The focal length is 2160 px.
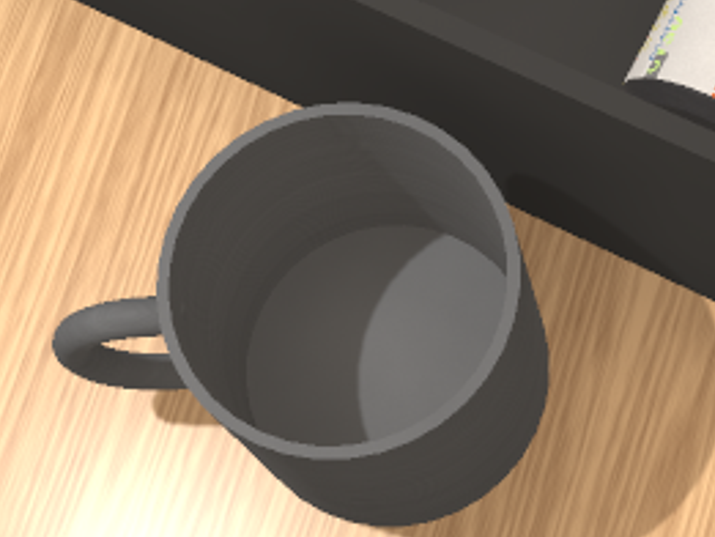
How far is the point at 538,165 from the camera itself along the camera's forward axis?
1.826ft

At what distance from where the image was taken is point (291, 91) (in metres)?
0.617

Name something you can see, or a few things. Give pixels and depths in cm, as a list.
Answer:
- mug [343, 313]: 60.5 cm

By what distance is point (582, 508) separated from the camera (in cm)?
58.4

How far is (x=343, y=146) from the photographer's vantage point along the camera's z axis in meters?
0.545

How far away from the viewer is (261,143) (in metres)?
0.528

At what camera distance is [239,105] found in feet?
2.071

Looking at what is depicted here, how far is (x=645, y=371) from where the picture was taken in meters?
0.591

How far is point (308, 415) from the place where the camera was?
23.56 inches
